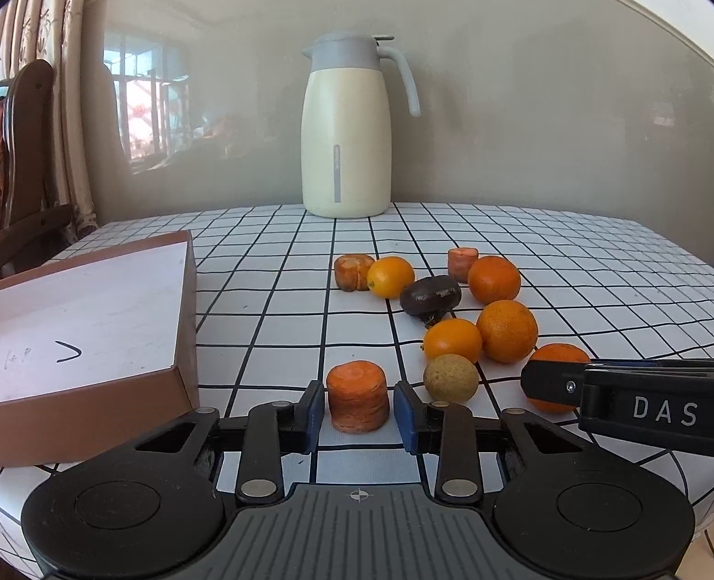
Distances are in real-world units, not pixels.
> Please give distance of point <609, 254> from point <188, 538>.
about 51.0 cm
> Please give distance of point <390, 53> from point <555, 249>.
about 34.4 cm
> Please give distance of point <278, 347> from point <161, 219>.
about 46.9 cm
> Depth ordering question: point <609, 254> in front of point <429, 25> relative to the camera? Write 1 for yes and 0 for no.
1
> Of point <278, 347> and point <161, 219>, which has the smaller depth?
point <278, 347>
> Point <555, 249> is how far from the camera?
about 38.3 cm
